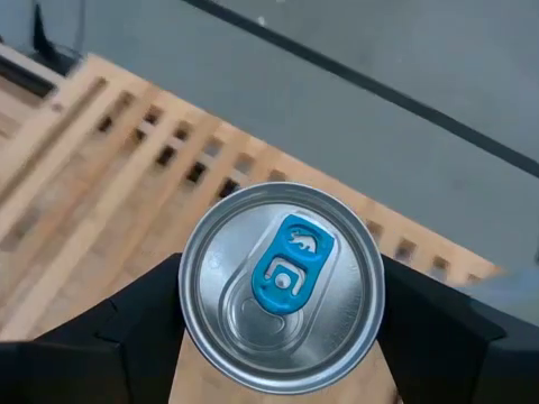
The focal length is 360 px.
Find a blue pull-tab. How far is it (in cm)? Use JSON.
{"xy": [285, 274], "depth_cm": 9.1}
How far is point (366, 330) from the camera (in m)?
0.088
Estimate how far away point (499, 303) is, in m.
0.156
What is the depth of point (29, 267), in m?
0.239
